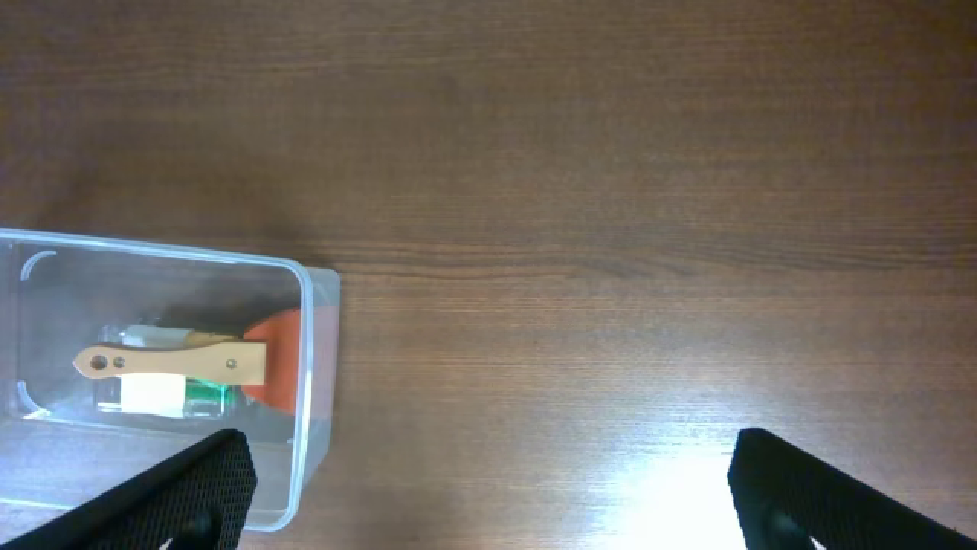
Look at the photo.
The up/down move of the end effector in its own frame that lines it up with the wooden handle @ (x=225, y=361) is 15.2 centimeters down.
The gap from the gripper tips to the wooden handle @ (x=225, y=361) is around 35.7 centimeters.
